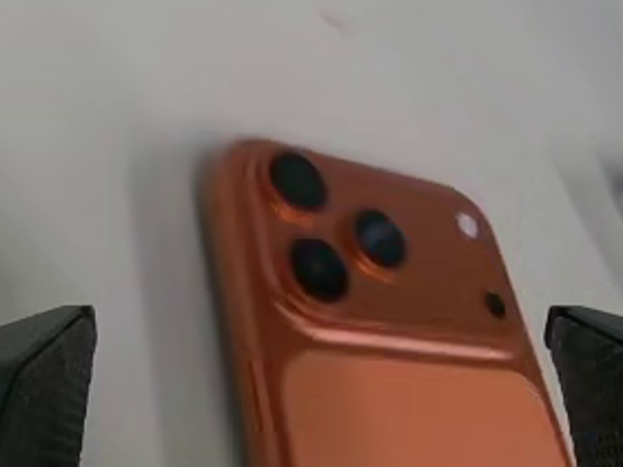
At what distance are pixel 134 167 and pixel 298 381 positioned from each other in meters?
0.055

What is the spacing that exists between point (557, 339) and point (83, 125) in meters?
0.104

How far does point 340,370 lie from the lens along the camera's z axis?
0.521 feet

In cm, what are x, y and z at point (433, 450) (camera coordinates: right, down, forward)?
(2.2, 4.0, 16.3)

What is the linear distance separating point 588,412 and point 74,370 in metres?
0.056

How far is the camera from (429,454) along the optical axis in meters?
0.162

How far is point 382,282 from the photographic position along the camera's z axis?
0.176 m

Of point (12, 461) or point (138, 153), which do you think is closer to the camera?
point (12, 461)

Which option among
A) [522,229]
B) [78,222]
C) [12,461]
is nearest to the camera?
[12,461]

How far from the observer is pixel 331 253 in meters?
0.170

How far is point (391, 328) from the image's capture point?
17.1 centimetres

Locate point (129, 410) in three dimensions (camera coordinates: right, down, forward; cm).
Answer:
(-3.1, 3.0, 14.4)

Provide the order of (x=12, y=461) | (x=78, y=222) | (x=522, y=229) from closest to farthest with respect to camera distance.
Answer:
(x=12, y=461), (x=78, y=222), (x=522, y=229)

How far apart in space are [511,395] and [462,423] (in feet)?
0.058

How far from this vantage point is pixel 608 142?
0.288 metres

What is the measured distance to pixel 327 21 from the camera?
23.4 cm

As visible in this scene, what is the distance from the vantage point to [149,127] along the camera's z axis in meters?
0.180

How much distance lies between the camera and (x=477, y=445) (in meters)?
0.171

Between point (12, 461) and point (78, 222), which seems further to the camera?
point (78, 222)

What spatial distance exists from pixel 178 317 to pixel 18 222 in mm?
33

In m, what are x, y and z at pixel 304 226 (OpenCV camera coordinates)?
(-0.002, -0.001, 0.170)

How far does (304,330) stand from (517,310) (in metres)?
0.062
